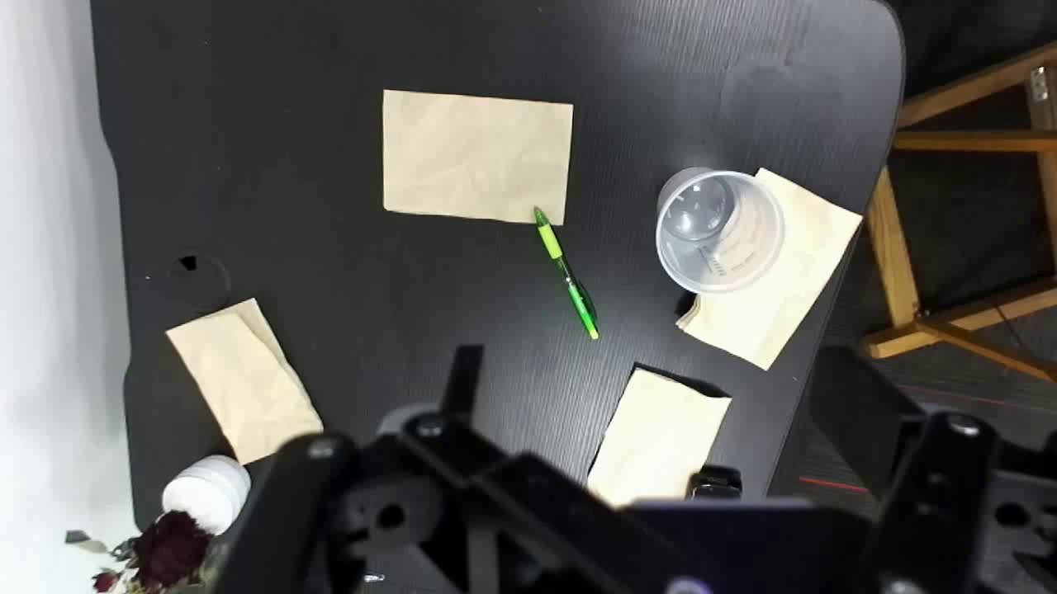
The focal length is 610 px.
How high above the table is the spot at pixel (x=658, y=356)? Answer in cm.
It's 0 centimetres up.

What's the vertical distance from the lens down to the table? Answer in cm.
It's 55 centimetres up.

